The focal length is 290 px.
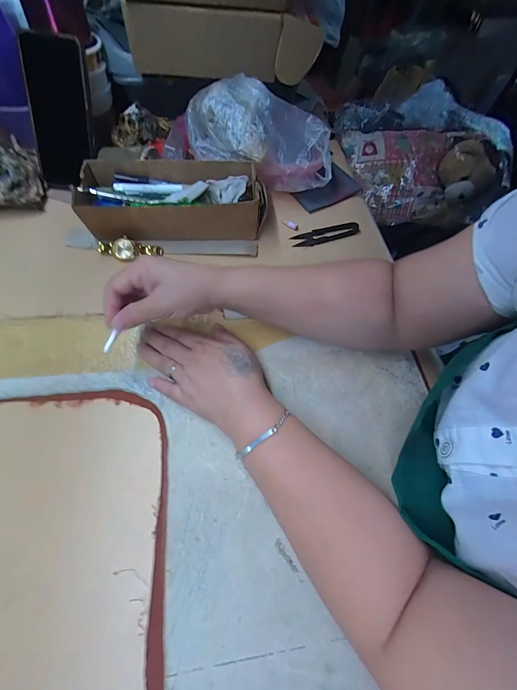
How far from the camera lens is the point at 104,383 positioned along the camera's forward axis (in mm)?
306

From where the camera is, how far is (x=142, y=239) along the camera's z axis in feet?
1.293

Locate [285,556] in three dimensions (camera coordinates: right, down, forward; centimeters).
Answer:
(2.2, 17.7, 24.6)

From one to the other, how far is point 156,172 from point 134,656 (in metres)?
0.492

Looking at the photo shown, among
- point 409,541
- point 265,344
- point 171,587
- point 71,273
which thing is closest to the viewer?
point 409,541

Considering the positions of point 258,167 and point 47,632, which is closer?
point 47,632

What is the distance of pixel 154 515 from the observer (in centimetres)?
25.5

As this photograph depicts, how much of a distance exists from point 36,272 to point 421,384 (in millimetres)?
570

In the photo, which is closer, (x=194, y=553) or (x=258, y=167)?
(x=194, y=553)

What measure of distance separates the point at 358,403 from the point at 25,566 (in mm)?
324

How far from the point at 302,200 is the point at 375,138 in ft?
0.751

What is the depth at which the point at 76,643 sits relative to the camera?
0.215m

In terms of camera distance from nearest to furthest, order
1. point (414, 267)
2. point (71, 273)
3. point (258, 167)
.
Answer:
point (414, 267), point (258, 167), point (71, 273)

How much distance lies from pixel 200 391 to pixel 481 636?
0.783ft

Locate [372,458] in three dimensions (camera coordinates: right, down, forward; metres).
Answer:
(0.110, 0.110, 0.285)

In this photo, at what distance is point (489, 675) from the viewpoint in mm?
146

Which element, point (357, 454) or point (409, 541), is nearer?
point (409, 541)

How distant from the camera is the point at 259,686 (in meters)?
0.208

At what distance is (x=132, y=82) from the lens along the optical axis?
440 mm

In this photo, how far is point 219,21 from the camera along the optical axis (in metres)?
0.389

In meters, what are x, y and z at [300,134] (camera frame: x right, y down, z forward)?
(0.056, -0.282, 0.393)

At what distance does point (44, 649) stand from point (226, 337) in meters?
0.276

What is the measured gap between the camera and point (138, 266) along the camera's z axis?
0.845ft
